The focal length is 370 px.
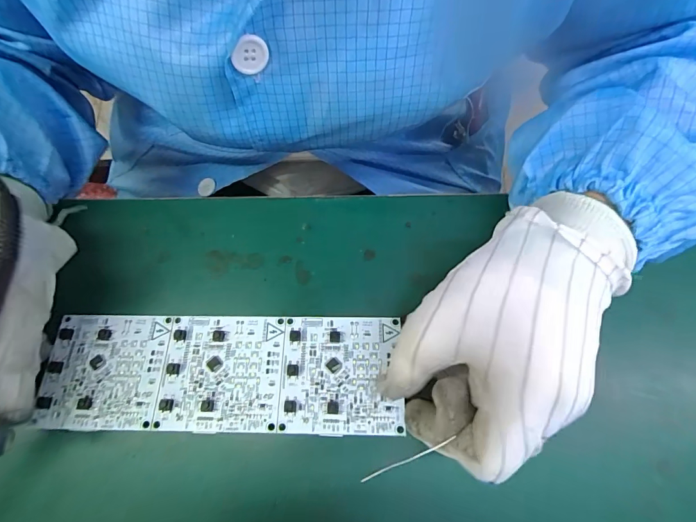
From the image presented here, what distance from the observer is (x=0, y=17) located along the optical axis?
0.26m

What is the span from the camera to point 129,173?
0.42 metres

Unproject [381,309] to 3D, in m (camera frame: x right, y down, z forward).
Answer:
(0.021, 0.031, 0.232)

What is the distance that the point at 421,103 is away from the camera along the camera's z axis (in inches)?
8.91

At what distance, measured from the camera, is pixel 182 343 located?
22.2cm

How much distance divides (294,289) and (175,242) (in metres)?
0.09

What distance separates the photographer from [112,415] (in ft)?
0.67

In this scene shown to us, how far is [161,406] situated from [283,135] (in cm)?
17.9

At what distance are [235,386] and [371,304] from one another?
95 millimetres

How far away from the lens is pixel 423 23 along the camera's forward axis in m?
0.19

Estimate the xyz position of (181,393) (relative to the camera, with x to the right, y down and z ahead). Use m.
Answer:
(-0.096, 0.077, 0.208)

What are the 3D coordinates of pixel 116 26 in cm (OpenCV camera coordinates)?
(-12.4, -12.5, 20.2)

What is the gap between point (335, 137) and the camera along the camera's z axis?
25.1cm

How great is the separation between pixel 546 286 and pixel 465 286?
32 millimetres

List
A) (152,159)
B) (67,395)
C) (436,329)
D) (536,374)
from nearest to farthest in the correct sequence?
(536,374) → (436,329) → (67,395) → (152,159)

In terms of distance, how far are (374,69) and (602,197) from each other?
13.0cm

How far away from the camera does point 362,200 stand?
9.86 inches

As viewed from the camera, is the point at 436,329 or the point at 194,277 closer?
the point at 436,329

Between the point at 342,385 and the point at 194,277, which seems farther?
the point at 194,277

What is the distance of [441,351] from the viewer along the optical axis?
165mm

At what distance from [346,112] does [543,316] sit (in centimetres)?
15.6

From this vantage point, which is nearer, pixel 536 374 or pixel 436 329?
pixel 536 374

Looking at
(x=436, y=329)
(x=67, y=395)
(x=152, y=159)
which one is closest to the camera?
(x=436, y=329)
